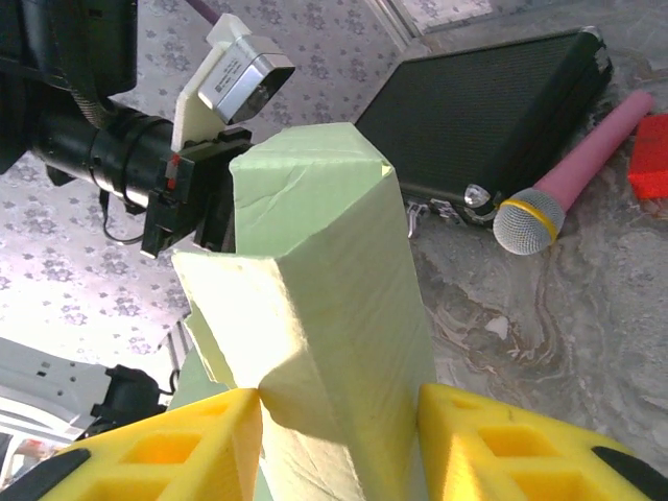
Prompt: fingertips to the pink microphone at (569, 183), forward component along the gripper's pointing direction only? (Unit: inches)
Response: 10.2 inches

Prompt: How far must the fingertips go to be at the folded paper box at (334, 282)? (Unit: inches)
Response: 1.6 inches

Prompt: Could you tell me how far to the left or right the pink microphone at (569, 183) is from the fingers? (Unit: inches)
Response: Right: 7.6 inches

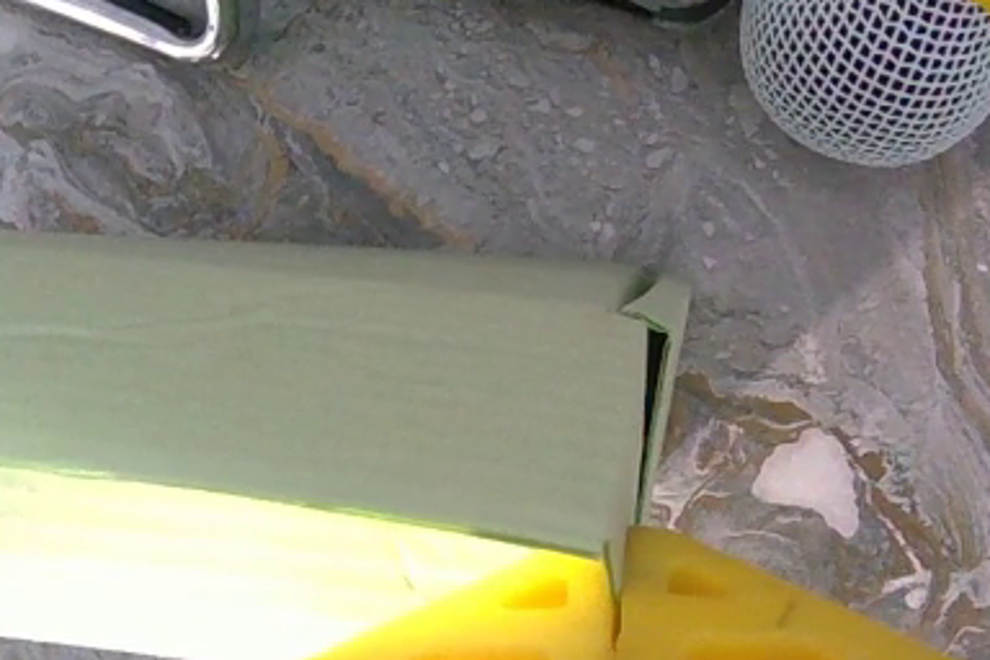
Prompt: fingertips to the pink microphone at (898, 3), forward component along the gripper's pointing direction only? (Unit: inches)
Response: 3.5 inches

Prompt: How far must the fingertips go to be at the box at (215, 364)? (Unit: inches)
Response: 1.6 inches

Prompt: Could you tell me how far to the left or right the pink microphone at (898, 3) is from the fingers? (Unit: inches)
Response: Right: 1.8 inches

